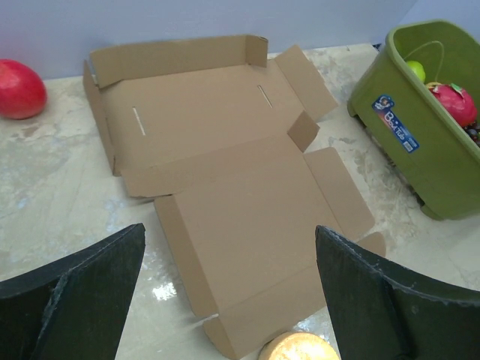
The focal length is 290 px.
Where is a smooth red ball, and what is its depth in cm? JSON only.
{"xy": [22, 88], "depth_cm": 39.3}
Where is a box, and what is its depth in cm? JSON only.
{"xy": [205, 123], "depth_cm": 52.5}
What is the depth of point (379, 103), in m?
0.560
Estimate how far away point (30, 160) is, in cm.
40.9
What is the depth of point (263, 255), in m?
0.447
